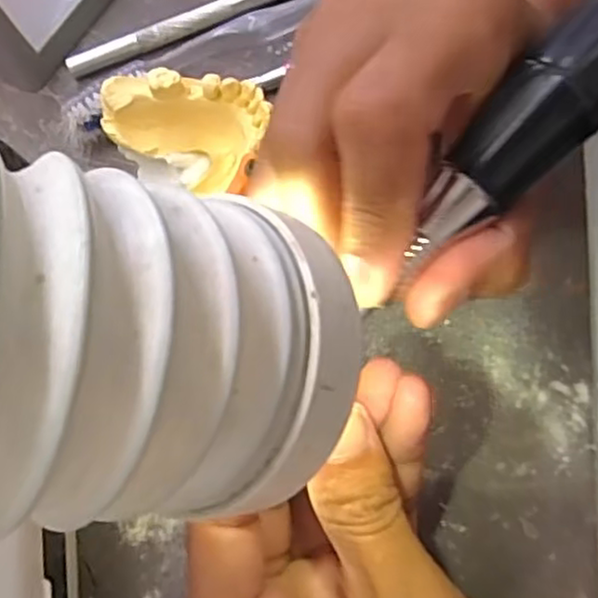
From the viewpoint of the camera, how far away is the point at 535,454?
0.216 metres

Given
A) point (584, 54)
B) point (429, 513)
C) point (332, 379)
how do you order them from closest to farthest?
point (332, 379)
point (584, 54)
point (429, 513)

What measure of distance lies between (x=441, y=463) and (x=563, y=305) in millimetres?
69

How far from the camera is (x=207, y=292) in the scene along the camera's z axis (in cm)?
10.6

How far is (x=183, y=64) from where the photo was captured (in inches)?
10.26

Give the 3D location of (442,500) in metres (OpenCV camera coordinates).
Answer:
(0.045, 0.063, 0.215)

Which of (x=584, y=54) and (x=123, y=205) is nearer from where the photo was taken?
(x=123, y=205)

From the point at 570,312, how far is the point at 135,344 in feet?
0.583

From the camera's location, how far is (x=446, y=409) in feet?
0.732

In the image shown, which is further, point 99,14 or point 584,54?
point 99,14

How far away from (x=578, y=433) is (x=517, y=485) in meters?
0.026

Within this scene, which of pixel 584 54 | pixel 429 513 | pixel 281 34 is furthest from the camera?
pixel 281 34

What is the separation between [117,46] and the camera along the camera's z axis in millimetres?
258

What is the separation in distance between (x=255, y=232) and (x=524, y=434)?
0.138 metres

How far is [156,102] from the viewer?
0.222 meters

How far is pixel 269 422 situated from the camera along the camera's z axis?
11.5 centimetres

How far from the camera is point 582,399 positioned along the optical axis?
0.722 feet

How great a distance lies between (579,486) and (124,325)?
0.173 metres

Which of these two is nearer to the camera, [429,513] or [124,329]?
[124,329]

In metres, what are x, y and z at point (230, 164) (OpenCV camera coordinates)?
(-0.023, -0.046, 0.226)

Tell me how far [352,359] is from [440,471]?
0.362ft

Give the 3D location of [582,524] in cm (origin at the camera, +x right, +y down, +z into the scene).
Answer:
(8.9, 7.0, 21.0)

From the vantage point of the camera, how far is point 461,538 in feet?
0.695
